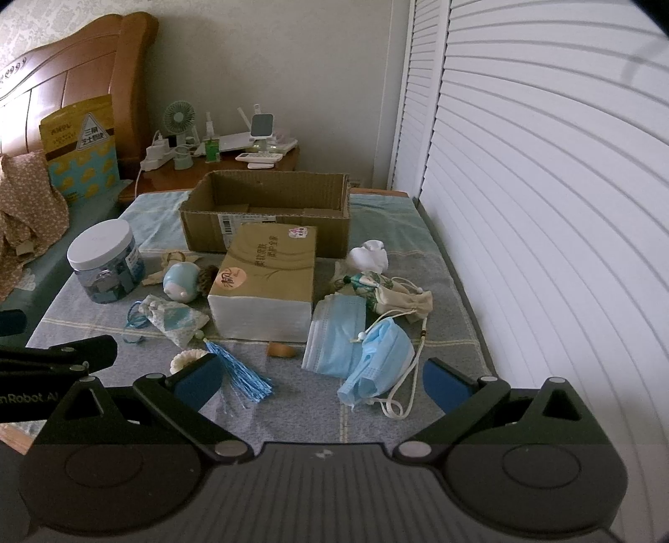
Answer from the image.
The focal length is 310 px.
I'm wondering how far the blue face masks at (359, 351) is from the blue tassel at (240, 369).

roughly 110 millimetres

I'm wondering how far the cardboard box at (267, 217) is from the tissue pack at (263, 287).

roughly 128 millimetres

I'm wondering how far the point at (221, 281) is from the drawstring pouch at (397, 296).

roughly 169 millimetres

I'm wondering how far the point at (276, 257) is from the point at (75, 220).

roughly 733 millimetres

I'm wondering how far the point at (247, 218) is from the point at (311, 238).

roughly 91 millimetres

